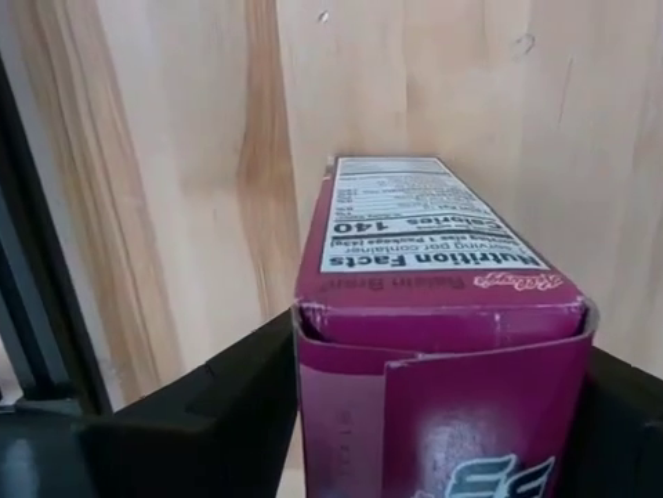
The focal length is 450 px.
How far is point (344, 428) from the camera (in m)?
0.061
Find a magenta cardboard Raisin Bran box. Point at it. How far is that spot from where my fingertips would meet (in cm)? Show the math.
Where the fingertips would meet: at (410, 331), depth ≈ 11.0 cm
Magenta cardboard Raisin Bran box: at (444, 323), depth ≈ 5.8 cm
Ahead = object depth − fingertip depth = 5.8 − 11.0 = -5.2 cm
Right of the fingertips ≈ 0.0 cm
Down from the fingertips ≈ -1.0 cm
Distance = √(ahead² + right² + down²) = √((-5.2)² + 0.0² + (-1.0)²) = 5.3 cm
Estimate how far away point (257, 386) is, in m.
0.069
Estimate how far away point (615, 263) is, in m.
0.191
